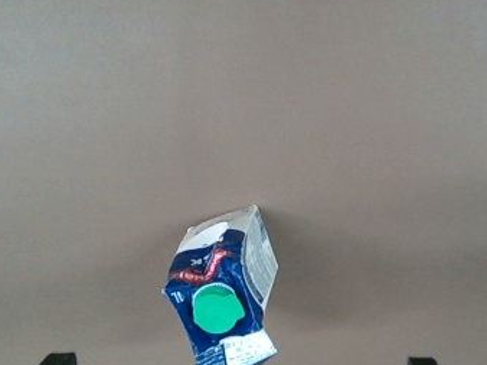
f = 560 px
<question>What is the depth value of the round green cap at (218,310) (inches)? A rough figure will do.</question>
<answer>about 15in</answer>
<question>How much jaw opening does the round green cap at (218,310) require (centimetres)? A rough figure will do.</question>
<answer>about 3cm</answer>
